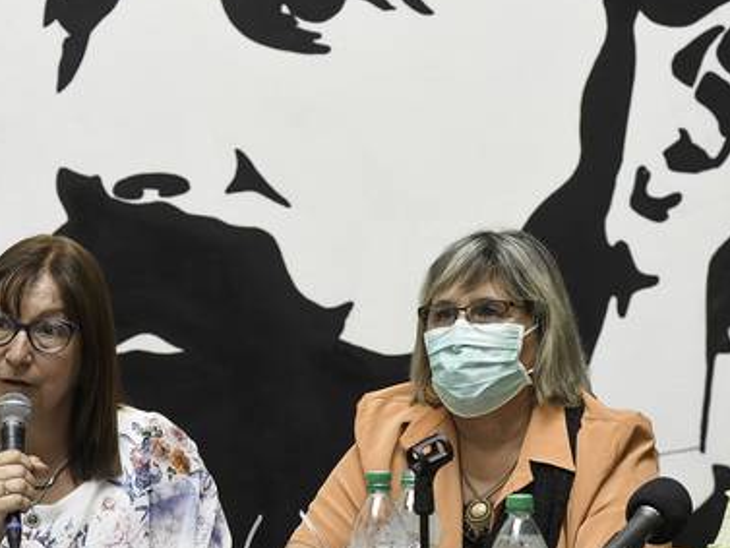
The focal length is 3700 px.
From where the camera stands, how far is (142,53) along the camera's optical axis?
813 centimetres

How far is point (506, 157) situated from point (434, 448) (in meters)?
3.36

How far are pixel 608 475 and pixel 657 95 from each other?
165 cm

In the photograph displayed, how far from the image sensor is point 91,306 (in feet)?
22.4

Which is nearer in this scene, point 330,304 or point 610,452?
point 610,452

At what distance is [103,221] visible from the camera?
813 cm

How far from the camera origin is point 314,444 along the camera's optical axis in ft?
26.9

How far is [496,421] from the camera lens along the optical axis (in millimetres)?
7067

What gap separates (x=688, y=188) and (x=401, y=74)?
696 millimetres

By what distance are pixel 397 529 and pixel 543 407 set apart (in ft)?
4.69

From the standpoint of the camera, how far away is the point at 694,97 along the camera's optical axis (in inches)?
327

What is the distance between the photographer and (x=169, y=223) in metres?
8.16

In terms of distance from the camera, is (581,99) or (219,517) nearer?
(219,517)

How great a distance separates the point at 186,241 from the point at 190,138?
0.23 metres

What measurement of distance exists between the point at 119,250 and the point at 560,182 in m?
1.00

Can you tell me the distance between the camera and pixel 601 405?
7142mm

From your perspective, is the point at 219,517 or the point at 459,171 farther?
the point at 459,171

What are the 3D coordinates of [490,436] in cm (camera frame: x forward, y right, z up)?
(708, 24, -31)

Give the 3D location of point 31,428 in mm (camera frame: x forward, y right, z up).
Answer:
(6773, -609, -283)

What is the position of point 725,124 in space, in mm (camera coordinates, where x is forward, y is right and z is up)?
(8301, 809, 335)

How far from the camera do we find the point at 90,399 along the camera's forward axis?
681 cm
